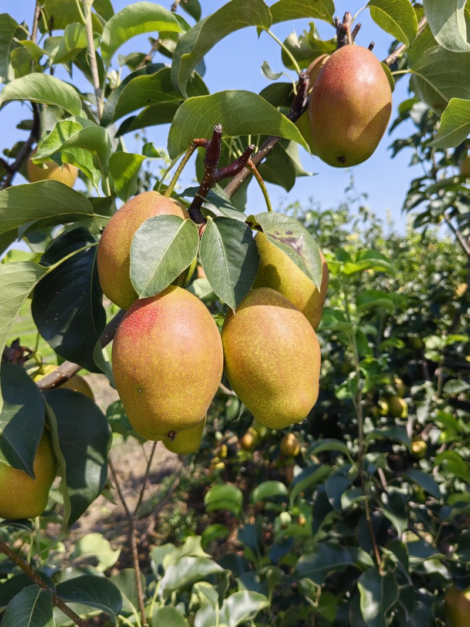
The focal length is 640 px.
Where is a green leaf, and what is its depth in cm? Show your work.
Position in the image: (64, 303)
Edge pixels: (70, 231), (74, 362)
Apparent span = √((74 - 70)² + (362 - 231)²) = 131 px
True span ≈ 9.6 cm
Depth = focal length · true span / apparent span = 640 · 9.6 / 131 = 46.9 cm
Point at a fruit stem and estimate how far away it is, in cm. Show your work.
Position in the image: (214, 173)
Edge pixels: (193, 221), (221, 125)
Apparent span = √((221 - 193)² + (221 - 125)²) = 100 px
True span ≈ 5.9 cm
Depth = focal length · true span / apparent span = 640 · 5.9 / 100 = 37.8 cm
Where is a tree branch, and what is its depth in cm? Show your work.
Position in the image: (73, 367)
Edge pixels: (40, 389), (124, 312)
Apparent span = √((124 - 40)² + (389 - 312)²) = 114 px
True span ≈ 8.8 cm
Depth = focal length · true span / apparent span = 640 · 8.8 / 114 = 49.4 cm
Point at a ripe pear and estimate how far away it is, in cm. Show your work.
Position in the image: (167, 363)
Edge pixels: (160, 438), (174, 285)
Apparent span = √((174 - 160)² + (438 - 285)²) = 154 px
True span ≈ 8.3 cm
Depth = focal length · true span / apparent span = 640 · 8.3 / 154 = 34.5 cm
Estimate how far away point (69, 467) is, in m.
0.453
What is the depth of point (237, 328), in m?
0.378
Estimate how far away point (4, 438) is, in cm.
41.0
